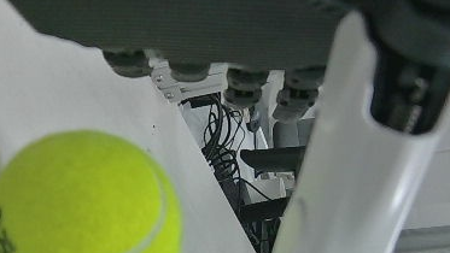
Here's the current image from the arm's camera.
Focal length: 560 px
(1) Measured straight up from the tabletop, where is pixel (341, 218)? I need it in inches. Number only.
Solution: 8.8
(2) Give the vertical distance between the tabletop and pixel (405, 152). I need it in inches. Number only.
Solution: 9.2
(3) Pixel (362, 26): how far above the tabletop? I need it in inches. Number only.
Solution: 9.1
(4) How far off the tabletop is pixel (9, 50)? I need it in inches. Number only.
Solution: 0.0
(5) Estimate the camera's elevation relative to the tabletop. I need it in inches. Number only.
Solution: 9.0
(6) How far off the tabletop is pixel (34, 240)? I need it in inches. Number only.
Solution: 5.5
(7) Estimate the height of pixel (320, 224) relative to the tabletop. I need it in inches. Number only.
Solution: 8.7
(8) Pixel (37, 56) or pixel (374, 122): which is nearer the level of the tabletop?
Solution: pixel (37, 56)
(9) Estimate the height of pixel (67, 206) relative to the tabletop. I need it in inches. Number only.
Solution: 5.9
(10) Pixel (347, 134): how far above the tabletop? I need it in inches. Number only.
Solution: 8.9
